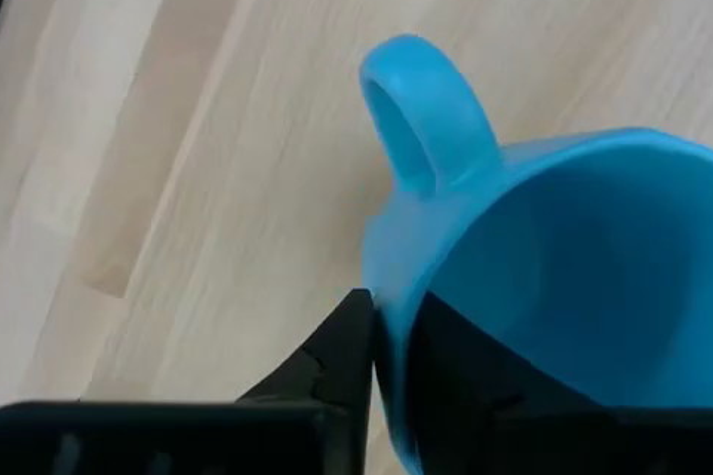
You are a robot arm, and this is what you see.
The Euclidean distance from the gripper fingertips to the light blue mug is 6.2 centimetres.
The lateral and vertical move bringing the gripper in line with the handle is 0.5 centimetres right and 4.4 centimetres up.
The handle is at a depth of 9.1 centimetres.
